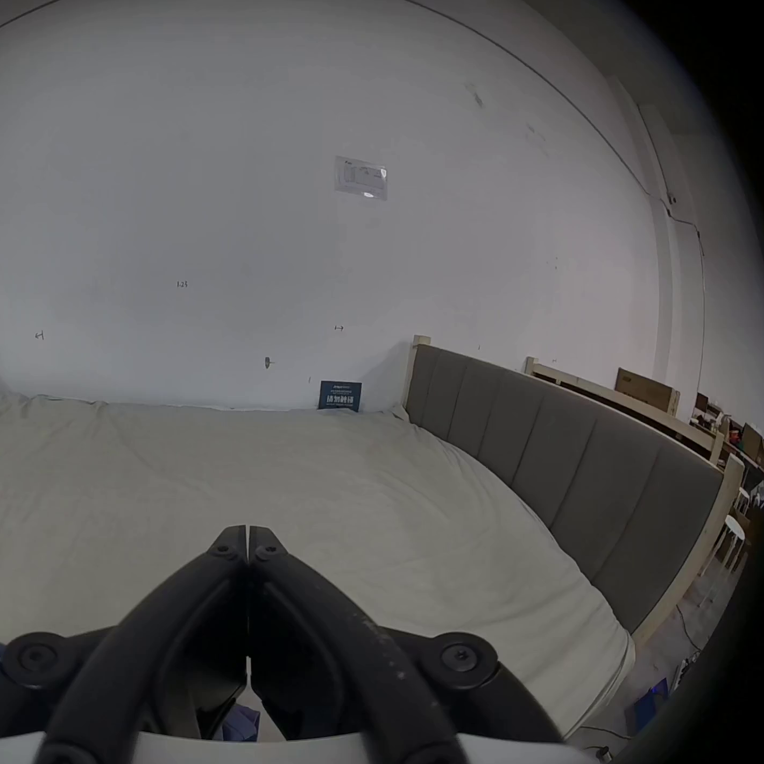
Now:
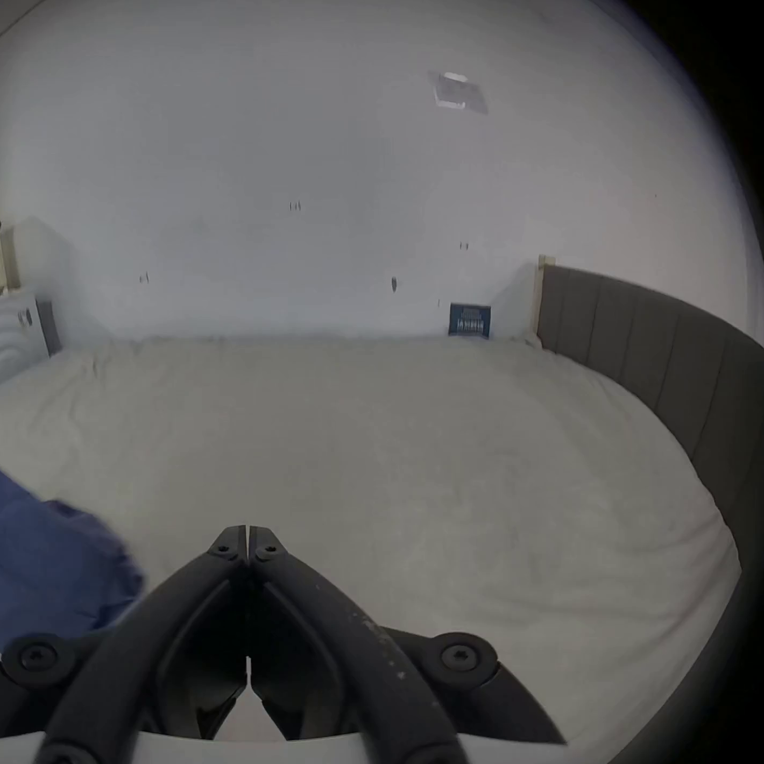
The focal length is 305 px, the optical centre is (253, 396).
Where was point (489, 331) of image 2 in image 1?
[359, 405]
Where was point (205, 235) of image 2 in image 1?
[98, 301]
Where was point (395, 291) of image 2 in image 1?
[268, 369]
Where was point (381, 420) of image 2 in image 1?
[216, 505]
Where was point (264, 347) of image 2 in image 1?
[138, 419]
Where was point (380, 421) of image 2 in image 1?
[214, 505]
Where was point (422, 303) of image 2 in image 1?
[293, 379]
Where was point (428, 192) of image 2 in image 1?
[310, 276]
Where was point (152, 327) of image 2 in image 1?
[43, 384]
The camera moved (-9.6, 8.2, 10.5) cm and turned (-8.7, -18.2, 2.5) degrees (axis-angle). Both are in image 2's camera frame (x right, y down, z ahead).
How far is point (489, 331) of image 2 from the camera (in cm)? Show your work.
Same point in image 1: (359, 405)
Lens distortion: too large to triangulate
Depth by eye: about 93.1 cm
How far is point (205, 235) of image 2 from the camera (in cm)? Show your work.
Same point in image 1: (98, 301)
Lens distortion: too large to triangulate
Depth by eye: about 104.5 cm
